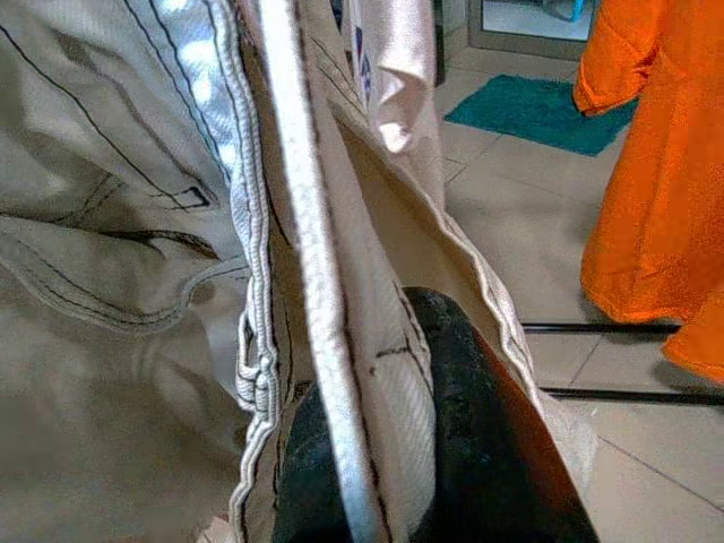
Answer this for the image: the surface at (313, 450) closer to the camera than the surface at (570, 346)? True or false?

true

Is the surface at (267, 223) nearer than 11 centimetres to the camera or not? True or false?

true

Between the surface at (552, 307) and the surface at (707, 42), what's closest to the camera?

the surface at (707, 42)

